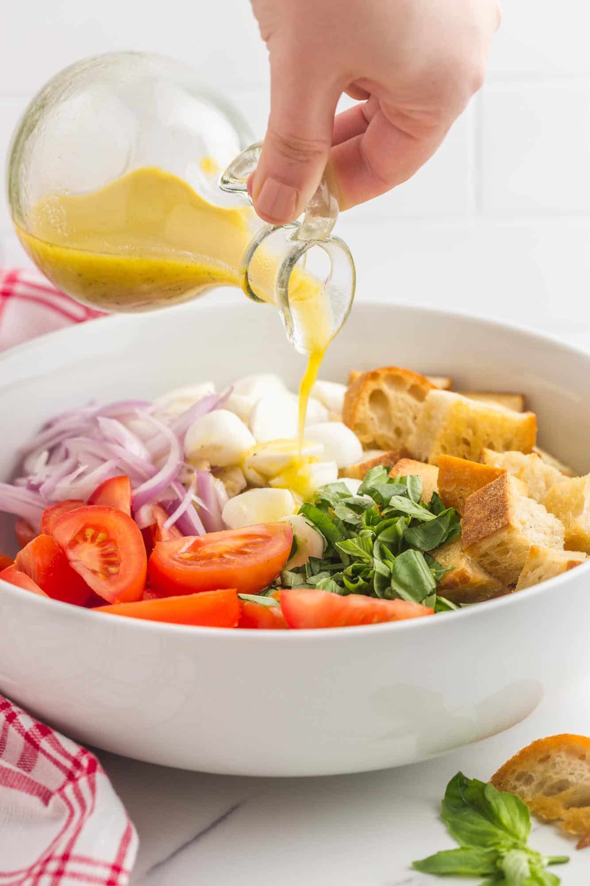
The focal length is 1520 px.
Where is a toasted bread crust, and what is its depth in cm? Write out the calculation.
Pixel: (384, 406)
Edges: (356, 434), (417, 373)
Span in the image = sqrt((417 - 356)^2 + (434 - 373)^2) = 86 px
True span ≈ 4.0 cm
Distance = focal length * true span / span in the image = 1520 * 4.0 / 86 = 70.7 cm
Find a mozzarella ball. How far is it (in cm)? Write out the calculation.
Pixel: (258, 507)
Edges: (221, 515), (294, 499)
Span in the image = sqrt((294 - 221)^2 + (515 - 499)^2) = 75 px
True span ≈ 3.0 cm
Distance = focal length * true span / span in the image = 1520 * 3.0 / 75 = 60.8 cm
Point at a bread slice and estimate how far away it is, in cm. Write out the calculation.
Pixel: (468, 428)
Edges: (415, 428), (536, 428)
Span in the image = 536 - 415 = 121 px
True span ≈ 5.3 cm
Distance = focal length * true span / span in the image = 1520 * 5.3 / 121 = 66.6 cm
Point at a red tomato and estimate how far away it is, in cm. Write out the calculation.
Pixel: (343, 608)
Edges: (281, 607), (433, 612)
Span in the image = sqrt((433 - 281)^2 + (612 - 607)^2) = 152 px
True span ≈ 5.2 cm
Distance = focal length * true span / span in the image = 1520 * 5.2 / 152 = 52.0 cm
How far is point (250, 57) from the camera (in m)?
0.87
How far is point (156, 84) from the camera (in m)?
0.59
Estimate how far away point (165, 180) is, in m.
0.57
